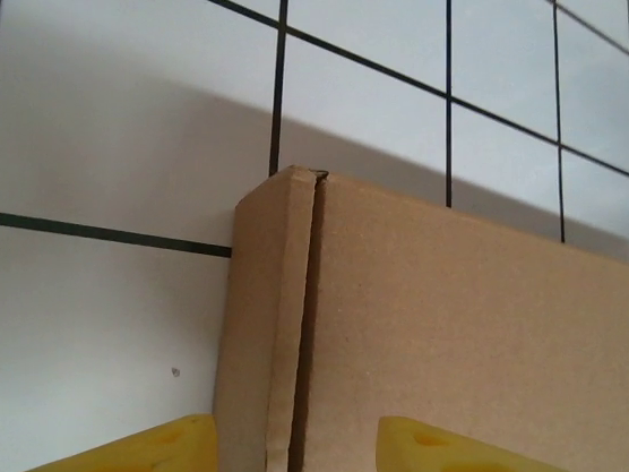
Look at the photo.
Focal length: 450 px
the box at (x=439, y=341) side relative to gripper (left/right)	right
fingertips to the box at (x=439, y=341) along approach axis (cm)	5
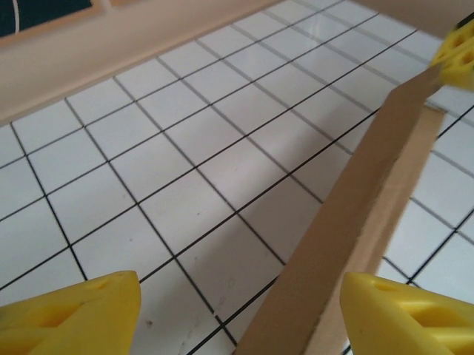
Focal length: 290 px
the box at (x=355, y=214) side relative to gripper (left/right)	right
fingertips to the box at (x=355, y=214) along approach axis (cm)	12
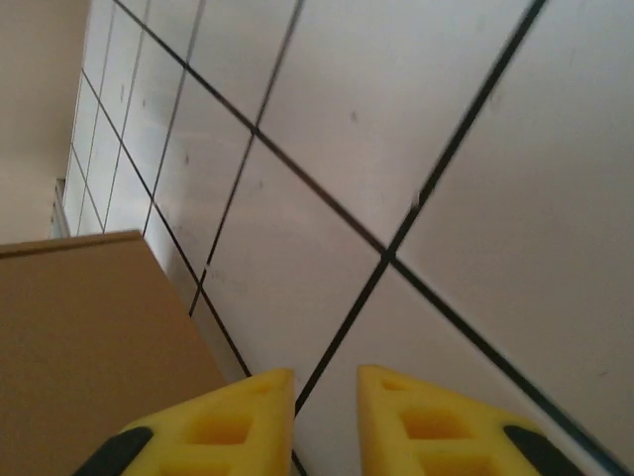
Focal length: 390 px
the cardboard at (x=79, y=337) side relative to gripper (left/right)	left
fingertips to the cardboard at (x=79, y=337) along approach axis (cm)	8
